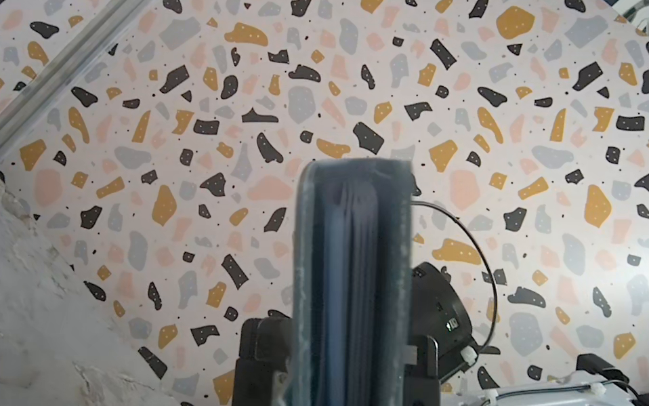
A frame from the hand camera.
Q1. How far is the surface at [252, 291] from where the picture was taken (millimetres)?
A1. 744

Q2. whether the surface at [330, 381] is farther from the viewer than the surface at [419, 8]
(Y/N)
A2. N

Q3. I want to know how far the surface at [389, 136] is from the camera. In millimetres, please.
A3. 781

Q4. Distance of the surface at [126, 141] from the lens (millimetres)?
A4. 762

